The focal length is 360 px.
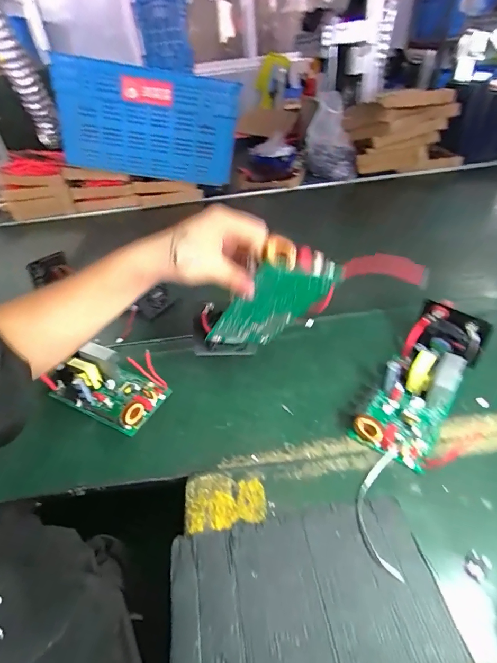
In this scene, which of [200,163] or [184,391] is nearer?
[184,391]

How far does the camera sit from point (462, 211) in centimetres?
123.3

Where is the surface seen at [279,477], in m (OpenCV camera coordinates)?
(0.038, 0.182, 0.450)

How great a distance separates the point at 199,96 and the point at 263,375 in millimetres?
951

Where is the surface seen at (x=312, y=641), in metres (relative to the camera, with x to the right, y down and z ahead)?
(0.058, 0.281, 0.329)

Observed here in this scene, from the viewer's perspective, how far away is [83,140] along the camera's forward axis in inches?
45.94

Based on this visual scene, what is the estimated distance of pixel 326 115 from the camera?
4.201 feet

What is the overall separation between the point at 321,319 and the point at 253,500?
0.369 m

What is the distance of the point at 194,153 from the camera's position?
118.4cm

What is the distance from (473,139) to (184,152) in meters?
0.984

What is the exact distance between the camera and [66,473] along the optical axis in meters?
0.451

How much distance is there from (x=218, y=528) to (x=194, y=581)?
58 mm

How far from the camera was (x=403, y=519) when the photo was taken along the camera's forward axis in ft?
1.289

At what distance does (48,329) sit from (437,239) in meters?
1.329

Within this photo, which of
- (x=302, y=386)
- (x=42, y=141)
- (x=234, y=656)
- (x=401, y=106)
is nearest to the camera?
(x=234, y=656)

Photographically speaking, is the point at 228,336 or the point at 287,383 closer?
the point at 228,336

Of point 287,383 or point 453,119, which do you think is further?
point 453,119

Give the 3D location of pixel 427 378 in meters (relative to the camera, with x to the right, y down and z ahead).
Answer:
(0.246, 0.064, 0.498)

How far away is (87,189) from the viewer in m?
1.300

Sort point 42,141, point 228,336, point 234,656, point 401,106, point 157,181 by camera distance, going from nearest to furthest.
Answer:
1. point 234,656
2. point 228,336
3. point 401,106
4. point 157,181
5. point 42,141

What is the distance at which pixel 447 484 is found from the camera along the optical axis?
1.378 ft

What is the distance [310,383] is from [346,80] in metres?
1.496

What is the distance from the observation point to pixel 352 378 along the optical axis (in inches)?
22.00
